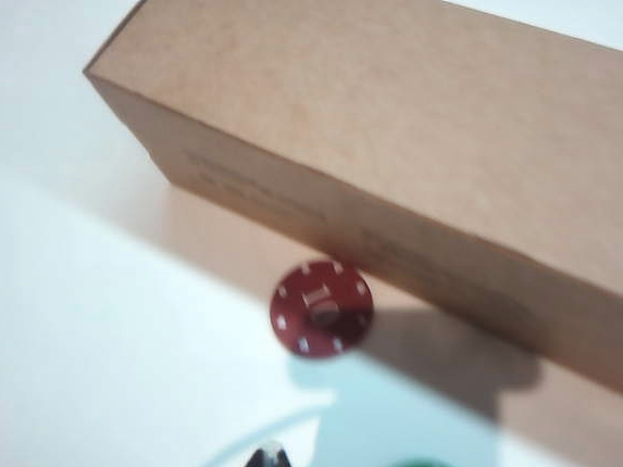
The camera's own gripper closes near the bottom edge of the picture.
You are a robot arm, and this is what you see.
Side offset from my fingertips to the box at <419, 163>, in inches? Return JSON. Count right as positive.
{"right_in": 1.3}

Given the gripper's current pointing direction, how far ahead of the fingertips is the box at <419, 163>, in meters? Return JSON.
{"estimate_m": 0.057}

